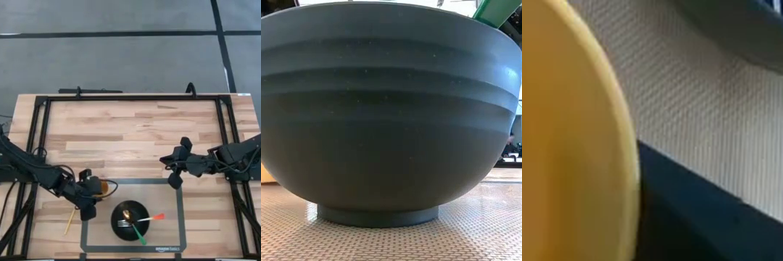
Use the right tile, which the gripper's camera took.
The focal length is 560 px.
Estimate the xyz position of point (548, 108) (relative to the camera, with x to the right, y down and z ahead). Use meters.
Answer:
(-0.020, -0.004, 0.110)

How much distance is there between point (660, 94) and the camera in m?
0.22

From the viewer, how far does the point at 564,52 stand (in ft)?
0.31

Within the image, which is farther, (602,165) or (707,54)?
(707,54)

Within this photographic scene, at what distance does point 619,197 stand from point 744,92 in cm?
14.9

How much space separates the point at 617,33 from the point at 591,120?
12.5 centimetres

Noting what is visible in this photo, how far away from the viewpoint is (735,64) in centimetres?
23.5

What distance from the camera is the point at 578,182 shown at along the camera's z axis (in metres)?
0.11

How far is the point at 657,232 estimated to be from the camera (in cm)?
8.5

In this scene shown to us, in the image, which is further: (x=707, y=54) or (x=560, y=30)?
(x=707, y=54)

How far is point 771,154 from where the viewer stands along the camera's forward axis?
0.23 meters

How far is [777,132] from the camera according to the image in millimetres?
237

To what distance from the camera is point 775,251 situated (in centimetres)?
7.0

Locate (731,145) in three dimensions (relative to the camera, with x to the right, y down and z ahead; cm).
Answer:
(2.8, 0.5, 22.8)

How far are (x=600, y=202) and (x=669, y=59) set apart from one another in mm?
133

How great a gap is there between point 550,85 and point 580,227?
0.03 m

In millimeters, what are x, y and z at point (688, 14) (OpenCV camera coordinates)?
(11, -36, 180)

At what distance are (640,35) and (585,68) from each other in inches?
5.16

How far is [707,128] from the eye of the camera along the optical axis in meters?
0.23
